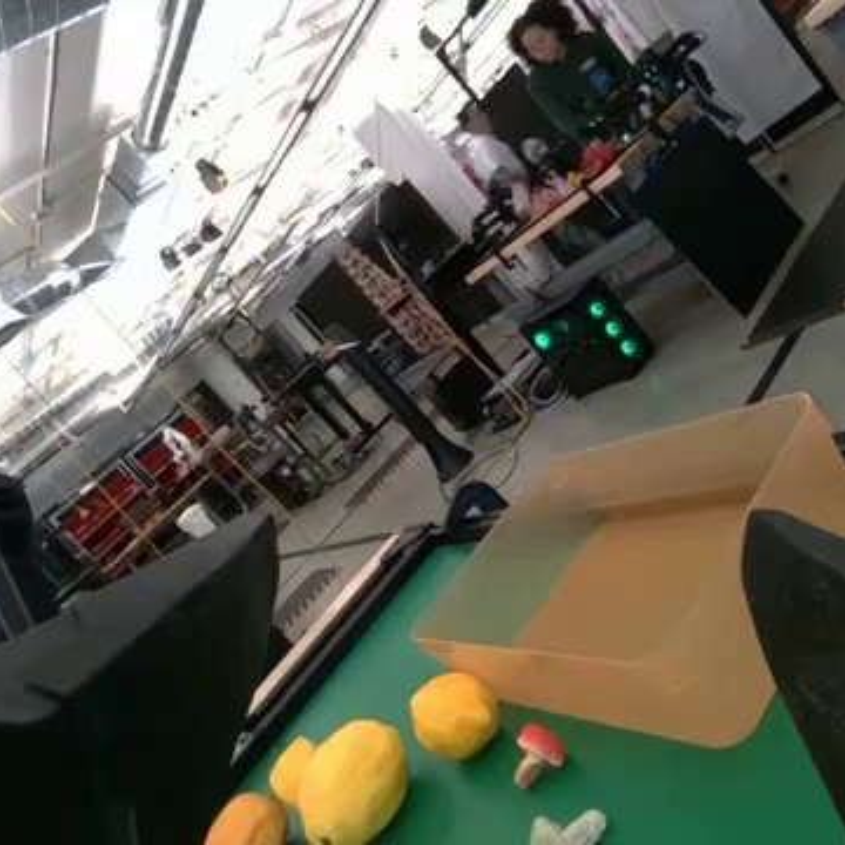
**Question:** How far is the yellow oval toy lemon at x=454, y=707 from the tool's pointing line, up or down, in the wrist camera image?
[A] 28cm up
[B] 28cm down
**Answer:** [B] 28cm down

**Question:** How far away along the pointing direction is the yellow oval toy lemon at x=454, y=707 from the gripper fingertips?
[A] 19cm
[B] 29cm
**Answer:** [B] 29cm

